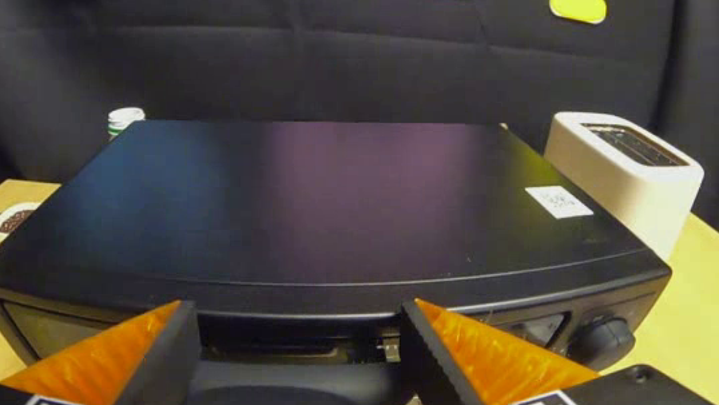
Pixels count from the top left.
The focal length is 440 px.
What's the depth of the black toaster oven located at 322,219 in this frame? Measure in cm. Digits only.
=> 20.2
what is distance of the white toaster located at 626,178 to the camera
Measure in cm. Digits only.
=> 38.5
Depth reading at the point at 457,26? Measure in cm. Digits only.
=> 66.3
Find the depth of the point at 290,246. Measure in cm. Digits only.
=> 18.1
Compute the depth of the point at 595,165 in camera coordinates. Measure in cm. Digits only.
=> 43.3
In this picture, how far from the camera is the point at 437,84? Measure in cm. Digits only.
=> 70.9
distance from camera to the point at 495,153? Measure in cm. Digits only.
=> 29.1
